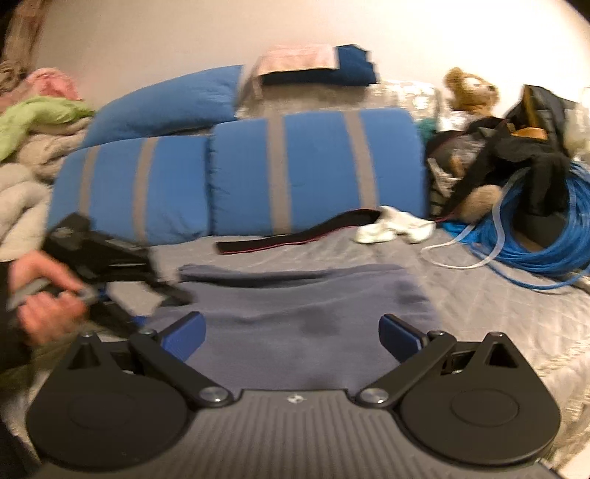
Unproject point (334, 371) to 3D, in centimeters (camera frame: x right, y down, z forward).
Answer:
(3.1, 9.1, 18.8)

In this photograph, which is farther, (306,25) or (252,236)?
(306,25)

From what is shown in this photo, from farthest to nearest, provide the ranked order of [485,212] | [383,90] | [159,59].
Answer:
1. [159,59]
2. [383,90]
3. [485,212]

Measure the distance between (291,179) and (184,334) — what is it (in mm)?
588

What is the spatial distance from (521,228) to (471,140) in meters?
0.279

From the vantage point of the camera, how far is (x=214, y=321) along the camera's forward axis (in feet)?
0.820

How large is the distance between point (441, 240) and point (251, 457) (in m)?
0.574

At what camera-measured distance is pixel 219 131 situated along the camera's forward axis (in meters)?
0.687

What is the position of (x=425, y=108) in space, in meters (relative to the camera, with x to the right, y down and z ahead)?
(0.432, -0.461, 0.731)

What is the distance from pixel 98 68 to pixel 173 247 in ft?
3.526

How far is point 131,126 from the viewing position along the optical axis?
0.735 metres

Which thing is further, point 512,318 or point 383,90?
point 383,90

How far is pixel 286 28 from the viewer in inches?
31.94

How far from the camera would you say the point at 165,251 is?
0.605 m

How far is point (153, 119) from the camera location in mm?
730

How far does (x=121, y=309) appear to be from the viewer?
0.266 meters

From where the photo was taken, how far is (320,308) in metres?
0.252

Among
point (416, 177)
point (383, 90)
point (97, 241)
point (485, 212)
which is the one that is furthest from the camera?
point (383, 90)

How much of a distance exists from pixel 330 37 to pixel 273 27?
0.229m

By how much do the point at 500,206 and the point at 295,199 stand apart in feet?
1.587

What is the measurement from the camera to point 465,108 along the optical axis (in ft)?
2.494

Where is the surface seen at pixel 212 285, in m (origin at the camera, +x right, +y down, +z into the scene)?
(-0.098, 0.043, 0.319)

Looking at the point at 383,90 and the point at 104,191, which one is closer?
the point at 104,191
